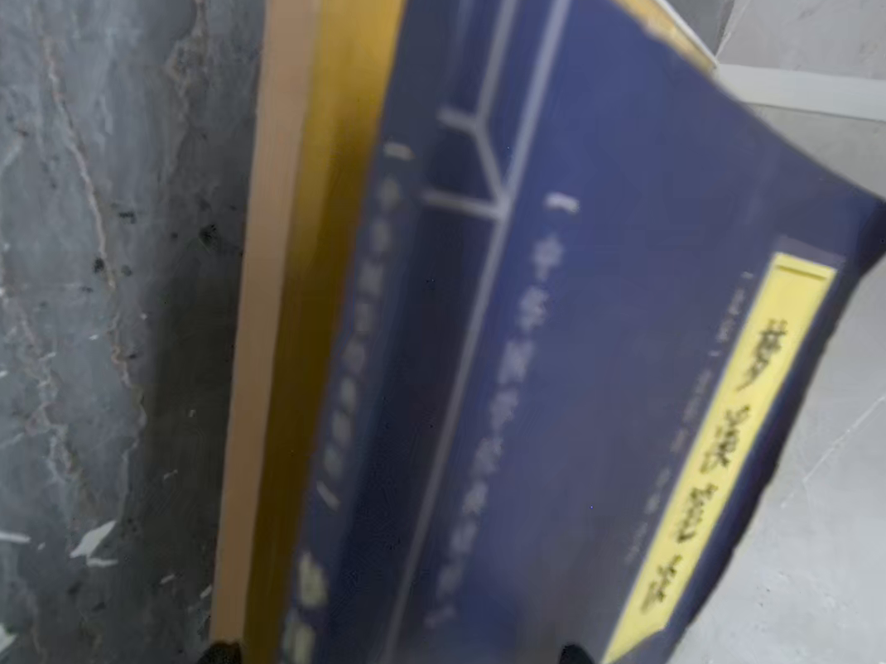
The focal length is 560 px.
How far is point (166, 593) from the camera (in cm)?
14.4
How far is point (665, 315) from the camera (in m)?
0.081
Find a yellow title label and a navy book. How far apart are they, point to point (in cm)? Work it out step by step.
Yellow title label: at (796, 282), depth ≈ 11.5 cm
Navy book: at (609, 258), depth ≈ 6.5 cm
Difference across the image ≈ 5.8 cm
Depth difference = 11.5 − 6.5 = 5.0 cm
Distance = √(difference across the image² + depth difference²) = √(5.8² + 5.0²) = 7.7 cm
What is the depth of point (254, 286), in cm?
9.6
